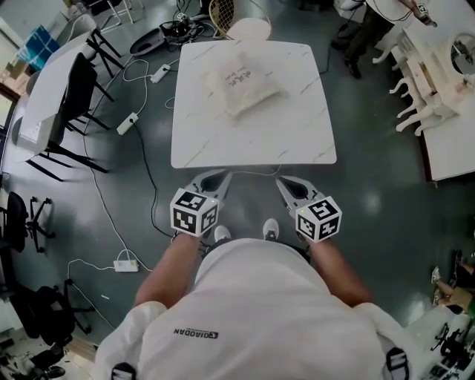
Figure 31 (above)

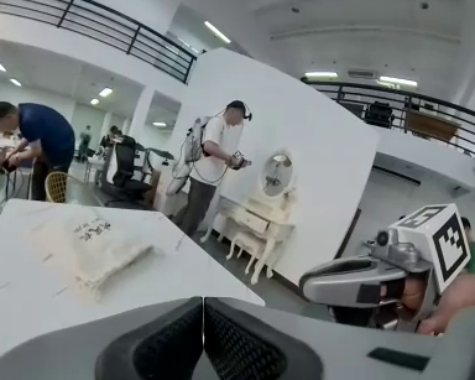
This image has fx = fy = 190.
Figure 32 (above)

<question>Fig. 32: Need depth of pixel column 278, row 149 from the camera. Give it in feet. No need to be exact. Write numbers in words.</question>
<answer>Nine feet.</answer>
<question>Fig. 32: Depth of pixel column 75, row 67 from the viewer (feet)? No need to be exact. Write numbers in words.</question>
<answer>Nine feet.</answer>
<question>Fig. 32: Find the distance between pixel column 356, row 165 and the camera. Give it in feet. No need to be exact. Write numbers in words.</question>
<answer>Seven feet.</answer>
